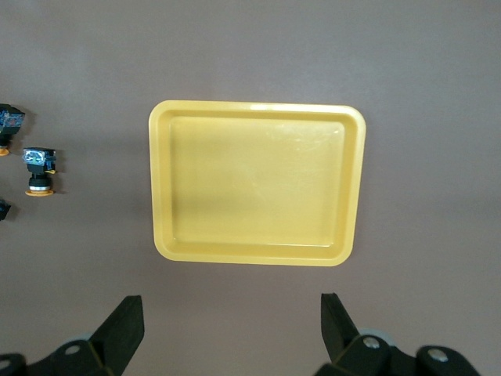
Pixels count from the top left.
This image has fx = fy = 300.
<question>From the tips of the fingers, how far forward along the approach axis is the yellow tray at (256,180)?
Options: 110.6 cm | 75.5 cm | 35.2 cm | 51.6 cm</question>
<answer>35.2 cm</answer>
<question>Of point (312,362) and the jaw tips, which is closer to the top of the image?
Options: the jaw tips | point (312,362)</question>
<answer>the jaw tips</answer>
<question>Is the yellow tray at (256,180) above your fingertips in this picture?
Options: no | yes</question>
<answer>yes</answer>
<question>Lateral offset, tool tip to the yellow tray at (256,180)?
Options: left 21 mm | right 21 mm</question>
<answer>right 21 mm</answer>
